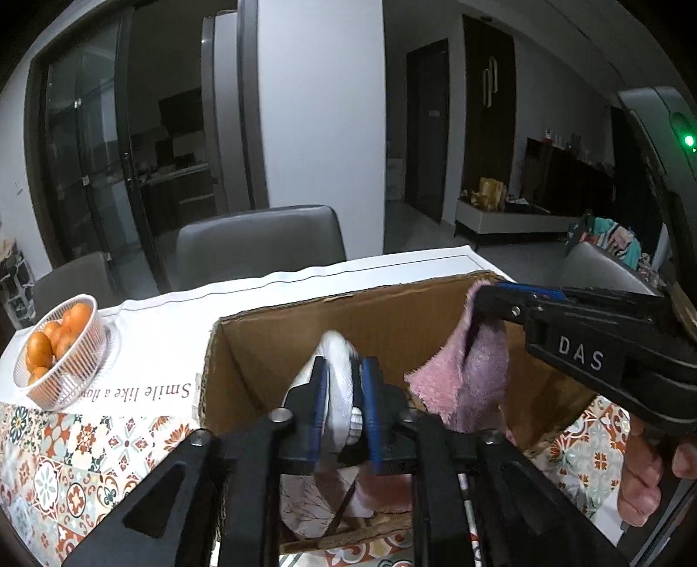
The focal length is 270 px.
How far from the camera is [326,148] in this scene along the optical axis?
1.099m

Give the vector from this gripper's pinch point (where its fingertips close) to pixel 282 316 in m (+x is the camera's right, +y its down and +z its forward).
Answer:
(-0.043, -0.021, 0.049)

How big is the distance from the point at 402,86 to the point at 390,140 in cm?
78.9

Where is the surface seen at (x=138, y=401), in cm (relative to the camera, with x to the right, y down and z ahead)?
(-27.8, 14.1, 26.0)

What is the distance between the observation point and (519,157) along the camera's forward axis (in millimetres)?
2055

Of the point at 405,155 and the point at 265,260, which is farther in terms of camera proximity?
the point at 405,155

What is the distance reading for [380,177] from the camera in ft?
4.078

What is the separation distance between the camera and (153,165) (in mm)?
2473

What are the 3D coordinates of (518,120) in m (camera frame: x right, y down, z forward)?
(1.738, -1.765, 1.828)

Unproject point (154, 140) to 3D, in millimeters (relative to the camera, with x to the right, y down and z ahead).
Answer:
(-2392, -1952, 2286)

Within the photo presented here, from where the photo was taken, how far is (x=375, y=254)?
1489mm

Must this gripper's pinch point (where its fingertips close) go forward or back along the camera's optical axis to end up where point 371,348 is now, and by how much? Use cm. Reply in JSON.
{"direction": "forward", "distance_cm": 8.9}

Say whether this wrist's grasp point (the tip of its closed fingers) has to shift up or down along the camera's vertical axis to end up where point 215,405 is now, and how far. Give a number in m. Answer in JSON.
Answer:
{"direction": "down", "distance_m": 0.025}

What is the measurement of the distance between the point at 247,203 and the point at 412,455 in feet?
4.555

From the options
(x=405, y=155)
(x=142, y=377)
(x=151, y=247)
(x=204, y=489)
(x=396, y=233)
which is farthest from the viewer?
(x=405, y=155)

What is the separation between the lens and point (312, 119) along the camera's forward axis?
1004 millimetres

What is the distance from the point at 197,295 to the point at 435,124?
2.866 meters

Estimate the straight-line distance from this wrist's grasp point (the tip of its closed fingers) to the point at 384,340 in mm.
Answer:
95

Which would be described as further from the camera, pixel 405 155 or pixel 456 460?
pixel 405 155

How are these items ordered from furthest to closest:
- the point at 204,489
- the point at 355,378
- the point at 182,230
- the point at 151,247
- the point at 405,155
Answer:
the point at 405,155
the point at 151,247
the point at 182,230
the point at 355,378
the point at 204,489

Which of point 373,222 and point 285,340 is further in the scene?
point 373,222

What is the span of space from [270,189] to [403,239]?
5.020 ft

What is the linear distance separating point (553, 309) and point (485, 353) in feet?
0.263

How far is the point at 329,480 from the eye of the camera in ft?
0.646

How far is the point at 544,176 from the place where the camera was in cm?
204.7

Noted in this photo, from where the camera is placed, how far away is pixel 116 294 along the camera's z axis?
1.257 meters

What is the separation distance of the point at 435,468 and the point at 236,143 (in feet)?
4.581
